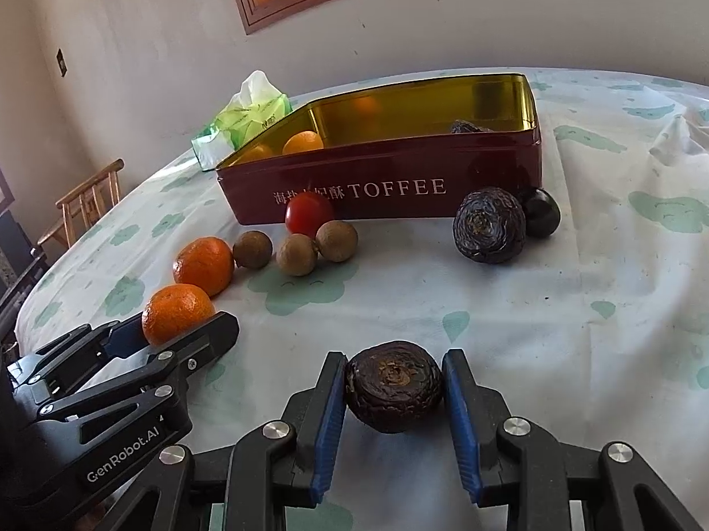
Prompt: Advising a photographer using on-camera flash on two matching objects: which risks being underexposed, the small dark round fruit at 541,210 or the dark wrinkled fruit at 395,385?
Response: the small dark round fruit

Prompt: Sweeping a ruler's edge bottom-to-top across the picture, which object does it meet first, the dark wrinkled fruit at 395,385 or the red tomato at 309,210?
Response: the dark wrinkled fruit

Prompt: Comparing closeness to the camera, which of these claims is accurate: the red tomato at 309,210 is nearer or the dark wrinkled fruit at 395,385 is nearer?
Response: the dark wrinkled fruit is nearer

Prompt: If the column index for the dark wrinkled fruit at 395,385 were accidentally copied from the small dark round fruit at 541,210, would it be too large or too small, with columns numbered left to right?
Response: too large

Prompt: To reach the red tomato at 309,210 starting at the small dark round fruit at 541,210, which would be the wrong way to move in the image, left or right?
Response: right

